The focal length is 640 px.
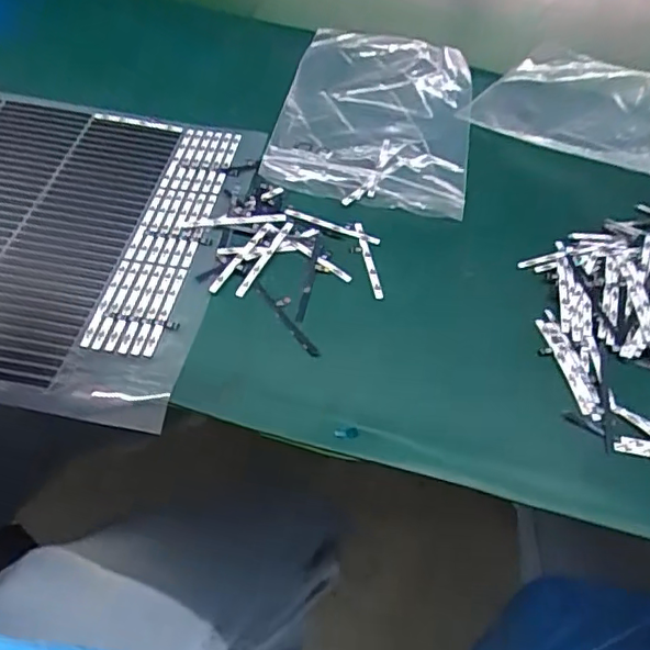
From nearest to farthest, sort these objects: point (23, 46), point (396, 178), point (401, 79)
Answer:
point (396, 178), point (401, 79), point (23, 46)

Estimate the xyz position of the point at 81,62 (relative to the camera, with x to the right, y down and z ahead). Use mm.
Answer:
(-245, -265, 641)

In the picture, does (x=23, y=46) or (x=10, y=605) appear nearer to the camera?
(x=10, y=605)

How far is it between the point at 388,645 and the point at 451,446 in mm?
699

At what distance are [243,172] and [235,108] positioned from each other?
0.208 metres

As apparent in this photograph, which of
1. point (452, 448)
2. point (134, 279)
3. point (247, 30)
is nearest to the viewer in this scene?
point (452, 448)

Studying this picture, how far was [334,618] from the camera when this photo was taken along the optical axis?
90.4 centimetres

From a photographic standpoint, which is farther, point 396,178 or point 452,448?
point 396,178

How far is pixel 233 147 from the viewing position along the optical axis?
1.341ft

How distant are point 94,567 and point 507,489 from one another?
28.9 cm

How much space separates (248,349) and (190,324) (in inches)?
1.32

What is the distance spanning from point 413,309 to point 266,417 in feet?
0.351

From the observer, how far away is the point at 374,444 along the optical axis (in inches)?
11.60

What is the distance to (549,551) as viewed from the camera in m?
0.511

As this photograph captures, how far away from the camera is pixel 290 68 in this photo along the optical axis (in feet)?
1.687

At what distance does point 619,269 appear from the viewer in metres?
0.365

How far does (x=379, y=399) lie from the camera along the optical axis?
30.7cm

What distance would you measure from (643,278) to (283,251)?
0.205m

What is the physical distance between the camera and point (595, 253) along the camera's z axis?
374mm

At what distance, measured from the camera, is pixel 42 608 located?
1.351 feet

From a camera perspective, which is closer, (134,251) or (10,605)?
(134,251)

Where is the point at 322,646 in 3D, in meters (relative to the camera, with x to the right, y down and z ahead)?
(-0.004, 0.444, 0.882)

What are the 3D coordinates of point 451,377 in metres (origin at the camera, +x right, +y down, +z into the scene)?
(0.064, 0.026, 0.321)
